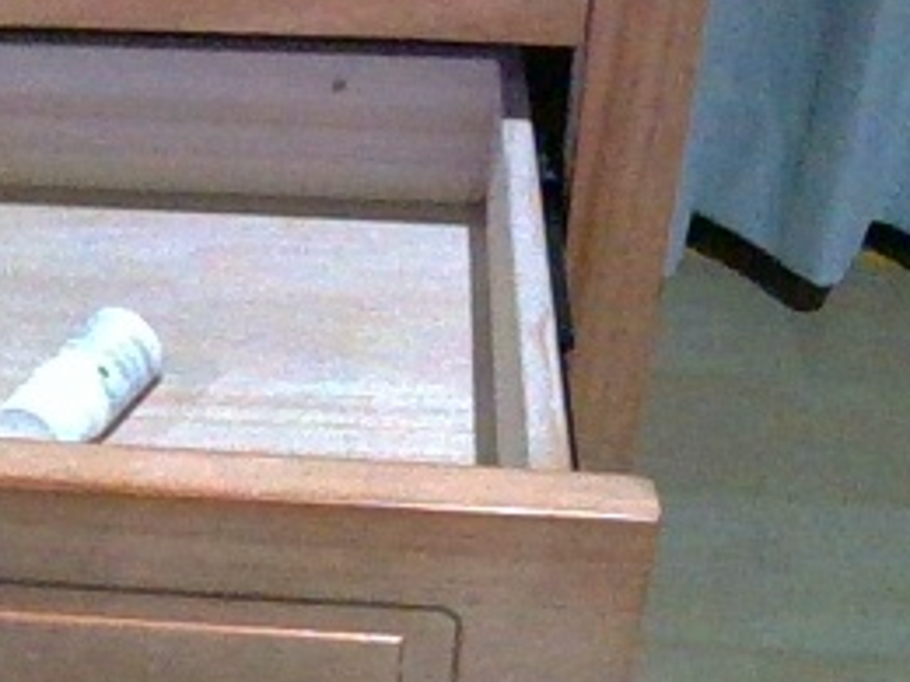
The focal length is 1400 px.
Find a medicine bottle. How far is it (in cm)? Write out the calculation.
Position in the image: (85, 379)
Endpoints: (49, 353), (118, 422)
Apparent span = √((118 − 49)² + (422 − 353)²) = 98 px
True span ≈ 3.2 cm
Distance = focal length × true span ÷ apparent span = 1400 × 3.2 ÷ 98 = 45.7 cm
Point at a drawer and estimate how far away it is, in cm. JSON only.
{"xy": [215, 568], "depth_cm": 30.2}
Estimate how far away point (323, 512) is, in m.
0.291
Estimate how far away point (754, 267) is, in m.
1.133
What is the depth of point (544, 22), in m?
0.468
